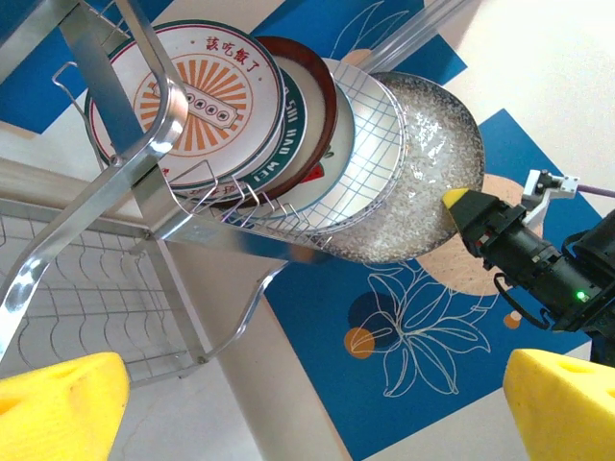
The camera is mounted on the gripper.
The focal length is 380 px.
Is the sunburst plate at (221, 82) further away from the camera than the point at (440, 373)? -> Nope
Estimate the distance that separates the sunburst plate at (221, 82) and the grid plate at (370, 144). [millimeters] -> 205 mm
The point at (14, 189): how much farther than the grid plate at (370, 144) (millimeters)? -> 110 mm
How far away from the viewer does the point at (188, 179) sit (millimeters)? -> 325 mm
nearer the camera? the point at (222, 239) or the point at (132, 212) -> The point at (222, 239)
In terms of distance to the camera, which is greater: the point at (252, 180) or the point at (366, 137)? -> The point at (366, 137)
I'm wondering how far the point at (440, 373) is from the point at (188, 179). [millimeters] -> 596 mm
